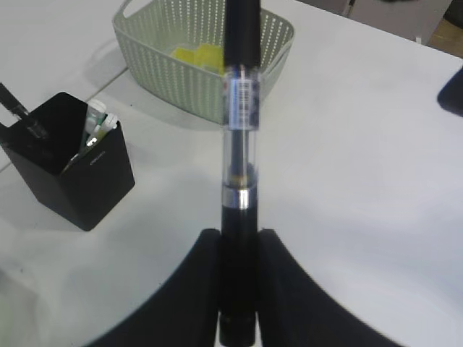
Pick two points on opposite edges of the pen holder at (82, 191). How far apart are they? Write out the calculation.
Real size ≈ 12.2 cm
Edge pixels: (39, 106), (112, 208)
Size in the image = √((112 - 39)² + (208 - 106)²) = 125 px
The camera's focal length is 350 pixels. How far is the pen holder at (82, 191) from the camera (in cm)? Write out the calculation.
Distance = focal length · real size / size in the image = 350 · 12.2 / 125 = 34.2 cm
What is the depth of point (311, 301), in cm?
7.6
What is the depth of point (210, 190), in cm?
40.9
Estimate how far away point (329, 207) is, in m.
0.405
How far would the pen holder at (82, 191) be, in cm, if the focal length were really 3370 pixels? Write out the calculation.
Distance = focal length · real size / size in the image = 3370 · 12.2 / 125 = 328.9 cm
